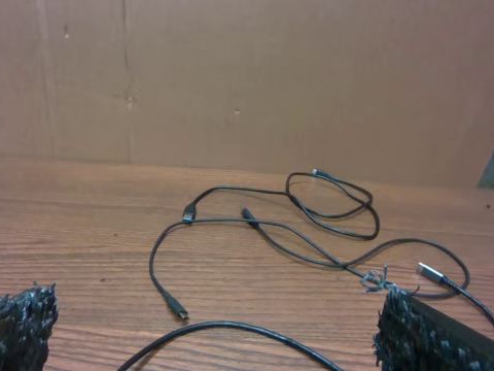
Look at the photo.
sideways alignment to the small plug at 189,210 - 1.8 inches to the left
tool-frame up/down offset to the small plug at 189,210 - 6.4 inches down
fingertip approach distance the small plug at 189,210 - 13.7 inches
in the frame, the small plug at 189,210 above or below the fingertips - above
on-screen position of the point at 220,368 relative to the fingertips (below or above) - below
